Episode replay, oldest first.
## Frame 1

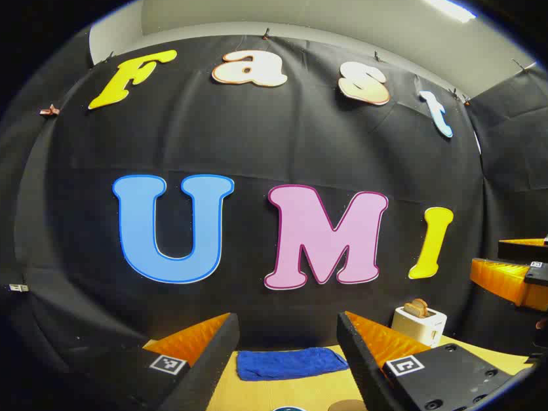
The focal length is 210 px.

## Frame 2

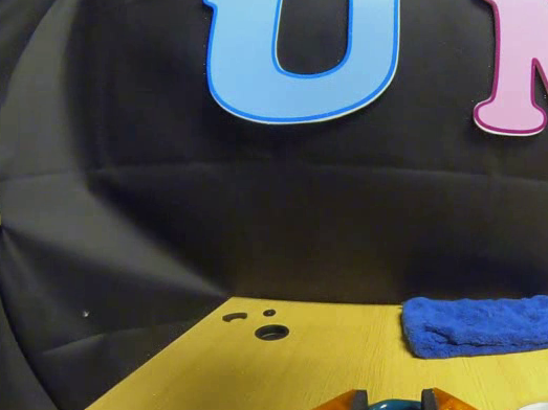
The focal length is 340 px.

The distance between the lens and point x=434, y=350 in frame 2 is 37 cm.
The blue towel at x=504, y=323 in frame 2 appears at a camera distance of 38 cm.
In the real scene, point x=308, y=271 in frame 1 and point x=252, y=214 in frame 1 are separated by 24 cm, point to point.
